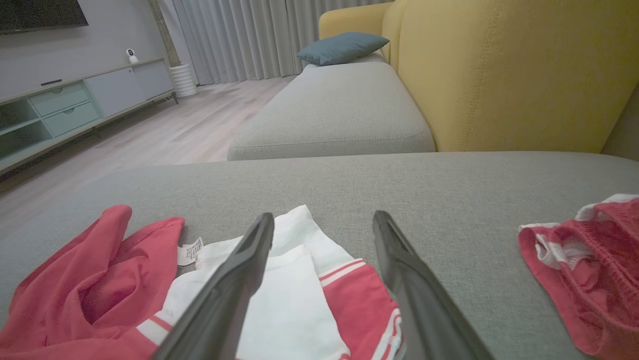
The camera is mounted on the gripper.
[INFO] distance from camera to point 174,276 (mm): 240
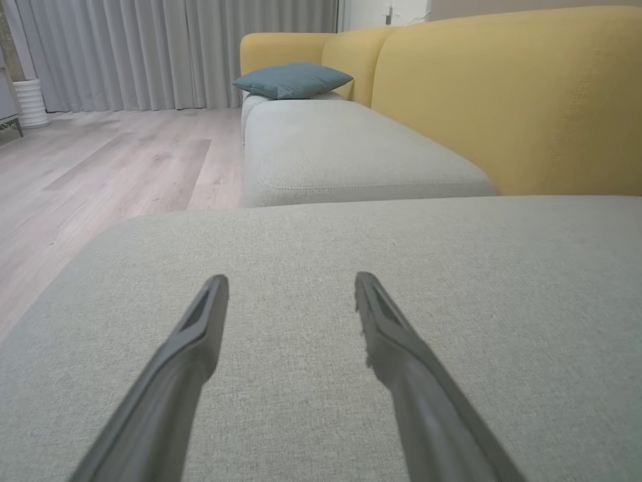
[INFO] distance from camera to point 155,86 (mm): 3249
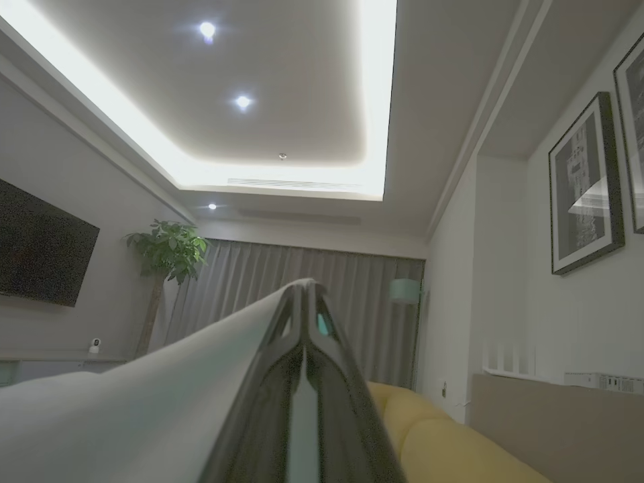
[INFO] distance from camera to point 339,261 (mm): 4022
